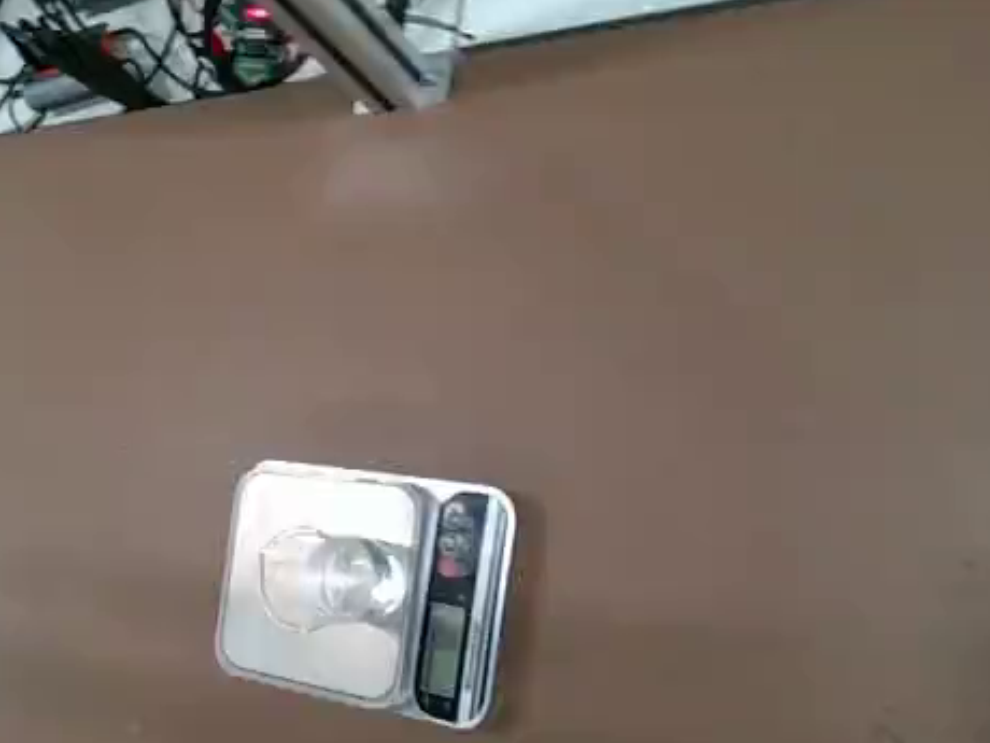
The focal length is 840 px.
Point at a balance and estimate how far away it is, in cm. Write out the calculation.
Position in the image: (366, 576)
Edges: (350, 703), (379, 474)
Apparent size = sqrt((379 - 350)**2 + (703 - 474)**2) = 231 px
Real size ~ 14.4 cm
Distance = focal length * real size / apparent size = 840 * 14.4 / 231 = 52.4 cm
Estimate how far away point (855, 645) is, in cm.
42.4
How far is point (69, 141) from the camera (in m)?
0.768
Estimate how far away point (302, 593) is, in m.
0.536
